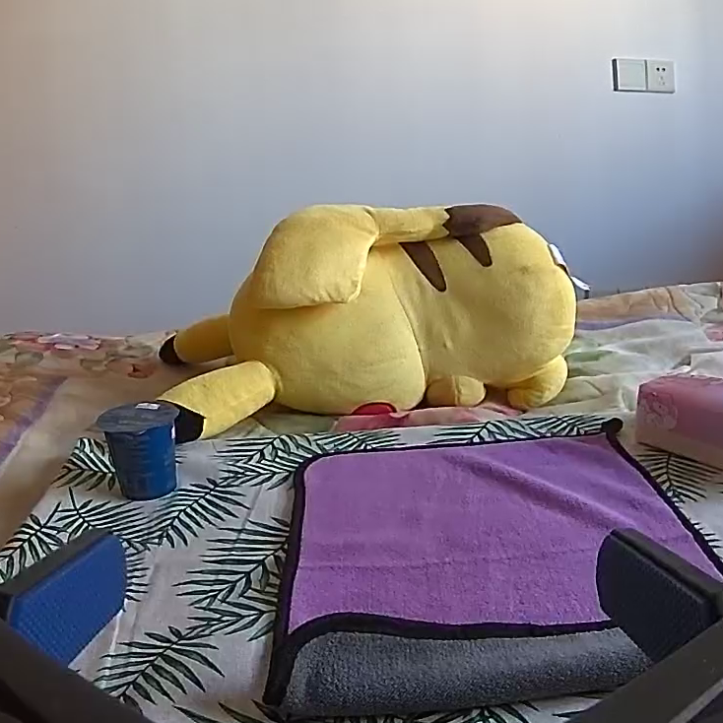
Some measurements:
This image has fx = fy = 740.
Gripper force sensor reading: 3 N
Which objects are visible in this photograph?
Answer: A plush toy, a cup-shaped container, a folded towel, a packet and a wall socket with a switch are visible.
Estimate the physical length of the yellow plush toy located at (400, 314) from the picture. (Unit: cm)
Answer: 37.6 centimeters.
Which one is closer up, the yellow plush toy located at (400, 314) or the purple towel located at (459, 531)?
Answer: The purple towel.
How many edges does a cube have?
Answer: Twelve edges
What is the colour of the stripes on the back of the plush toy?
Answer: Dark brown
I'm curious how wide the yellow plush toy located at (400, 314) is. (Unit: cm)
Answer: 20.7 centimeters.
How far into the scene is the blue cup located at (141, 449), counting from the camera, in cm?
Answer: 55.0 centimeters.
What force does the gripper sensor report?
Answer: The gripper sensor reports a force of 3 N.
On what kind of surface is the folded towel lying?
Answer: It is lying on a white cloth printed with dark green leaves.
